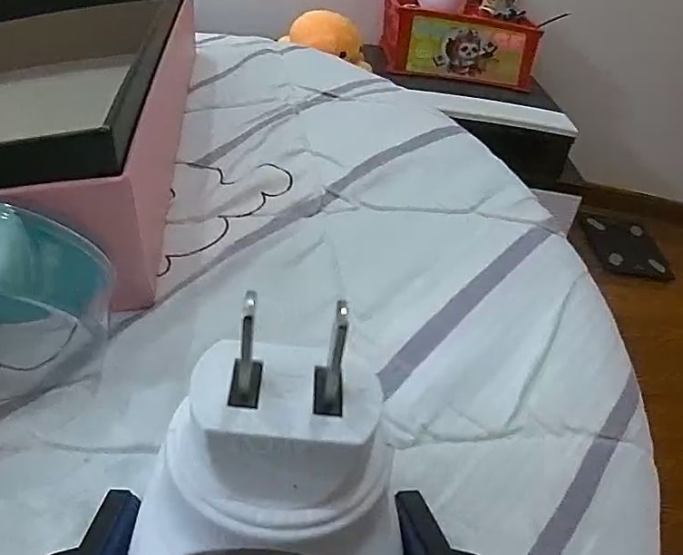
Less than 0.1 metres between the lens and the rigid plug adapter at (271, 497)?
Yes.

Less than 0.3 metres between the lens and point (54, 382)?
Yes.

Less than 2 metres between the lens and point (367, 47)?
Yes.

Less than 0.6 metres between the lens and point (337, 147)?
Yes.

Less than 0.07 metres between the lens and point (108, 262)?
No.

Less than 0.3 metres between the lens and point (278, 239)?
Yes.

